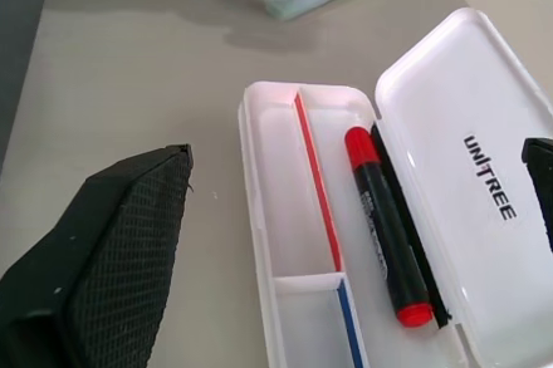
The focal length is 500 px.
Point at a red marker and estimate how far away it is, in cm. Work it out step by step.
Pixel: (397, 263)
Opposite edges: (371, 232), (401, 222)
Apparent span = sqrt((401 - 371)^2 + (232 - 222)^2) = 32 px
True span: about 1.7 cm
Depth = focal length * true span / apparent span = 500 * 1.7 / 32 = 26.6 cm
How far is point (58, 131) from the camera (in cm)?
29.2
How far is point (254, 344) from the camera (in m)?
0.230
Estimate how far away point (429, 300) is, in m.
0.246
